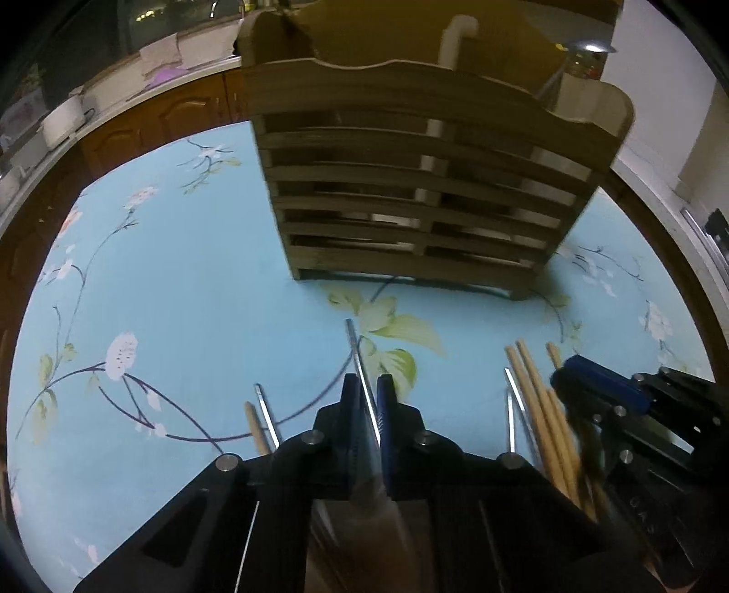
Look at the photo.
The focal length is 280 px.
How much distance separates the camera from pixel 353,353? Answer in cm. approx. 15.0 cm
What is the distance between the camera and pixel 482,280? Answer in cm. approx. 16.4 cm
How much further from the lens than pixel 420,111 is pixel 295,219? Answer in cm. approx. 5.2 cm
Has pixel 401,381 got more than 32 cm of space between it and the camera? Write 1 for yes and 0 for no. 0
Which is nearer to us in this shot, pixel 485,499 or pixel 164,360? pixel 485,499
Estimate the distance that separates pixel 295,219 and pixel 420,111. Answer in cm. approx. 8.1 cm
